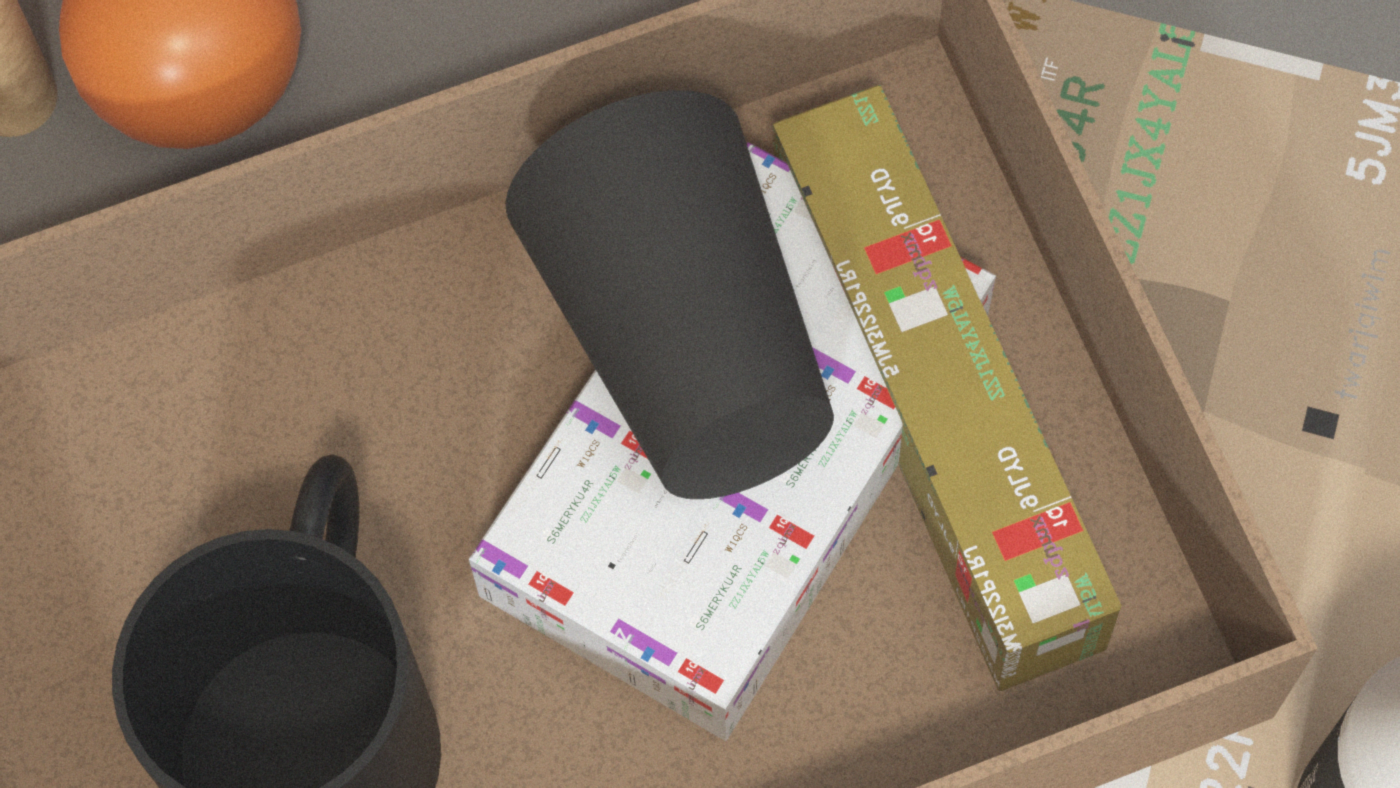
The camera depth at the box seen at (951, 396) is 0.888 m.
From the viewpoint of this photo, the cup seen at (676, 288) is 0.850 m away.
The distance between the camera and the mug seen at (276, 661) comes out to 0.903 m.
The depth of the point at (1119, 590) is 0.912 m.
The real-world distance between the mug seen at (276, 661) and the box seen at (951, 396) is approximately 0.224 m.
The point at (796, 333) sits 0.858 m from the camera.
